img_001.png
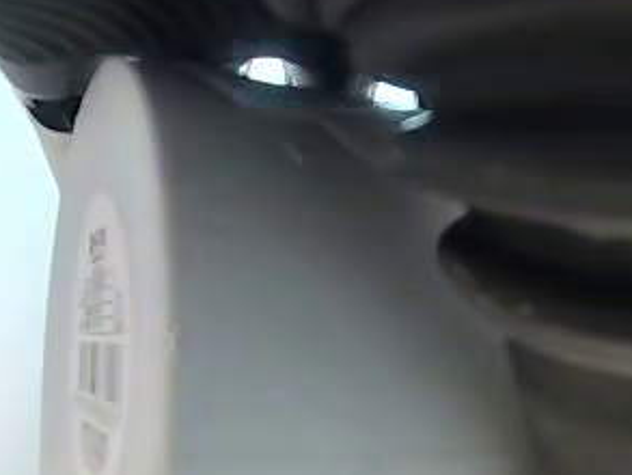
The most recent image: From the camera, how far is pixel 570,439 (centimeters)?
about 6.4 cm
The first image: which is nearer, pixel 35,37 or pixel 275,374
pixel 275,374
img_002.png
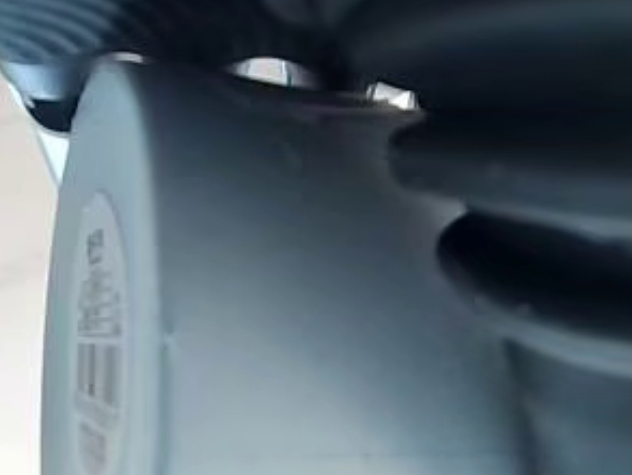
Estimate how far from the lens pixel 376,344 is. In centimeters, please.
about 6.9 cm
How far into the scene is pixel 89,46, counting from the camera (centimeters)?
about 8.8 cm
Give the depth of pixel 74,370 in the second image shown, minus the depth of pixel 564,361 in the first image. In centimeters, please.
2.7 cm
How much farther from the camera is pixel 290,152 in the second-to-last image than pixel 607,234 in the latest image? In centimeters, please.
2.3 cm
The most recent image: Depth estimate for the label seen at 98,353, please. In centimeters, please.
about 7.9 cm
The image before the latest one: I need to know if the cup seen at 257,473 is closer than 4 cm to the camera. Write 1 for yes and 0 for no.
0
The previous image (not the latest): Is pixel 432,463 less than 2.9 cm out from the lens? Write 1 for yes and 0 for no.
0
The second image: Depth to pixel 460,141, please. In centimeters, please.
about 6.2 cm
